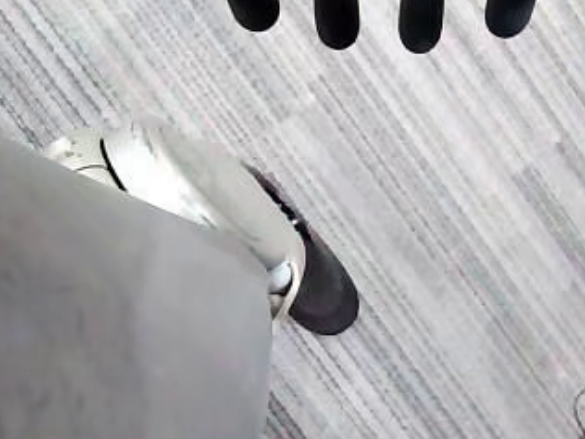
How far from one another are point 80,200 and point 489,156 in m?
0.53

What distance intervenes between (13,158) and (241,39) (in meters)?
0.46

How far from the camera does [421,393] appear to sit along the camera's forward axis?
21.20 inches

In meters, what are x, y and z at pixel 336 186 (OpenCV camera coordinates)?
(0.043, -0.032, 0.544)

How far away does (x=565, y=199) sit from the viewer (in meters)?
0.59

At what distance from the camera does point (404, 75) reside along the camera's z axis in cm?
57.1

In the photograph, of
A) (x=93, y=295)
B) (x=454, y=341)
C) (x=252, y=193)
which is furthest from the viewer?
(x=454, y=341)

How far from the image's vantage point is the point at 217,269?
0.16m

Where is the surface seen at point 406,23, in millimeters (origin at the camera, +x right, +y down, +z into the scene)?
(35, -61, 167)

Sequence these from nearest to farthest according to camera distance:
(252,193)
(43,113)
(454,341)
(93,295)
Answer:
(93,295), (252,193), (43,113), (454,341)

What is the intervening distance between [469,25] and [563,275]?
297 millimetres

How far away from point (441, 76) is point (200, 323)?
50.8 centimetres

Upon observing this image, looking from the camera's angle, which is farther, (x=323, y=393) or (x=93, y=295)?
(x=323, y=393)

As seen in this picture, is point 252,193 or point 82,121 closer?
point 252,193

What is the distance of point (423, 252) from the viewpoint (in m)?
0.55

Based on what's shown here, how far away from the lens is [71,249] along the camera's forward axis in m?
0.11

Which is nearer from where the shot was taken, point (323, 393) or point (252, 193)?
point (252, 193)

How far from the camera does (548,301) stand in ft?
1.89

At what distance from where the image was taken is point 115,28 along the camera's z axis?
1.710 ft

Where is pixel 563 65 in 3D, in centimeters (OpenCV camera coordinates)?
(31.8, -18.1, 61.0)

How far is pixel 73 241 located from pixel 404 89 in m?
0.51

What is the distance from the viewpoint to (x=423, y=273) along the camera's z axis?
1.812ft

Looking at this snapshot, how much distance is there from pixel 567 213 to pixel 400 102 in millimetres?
228
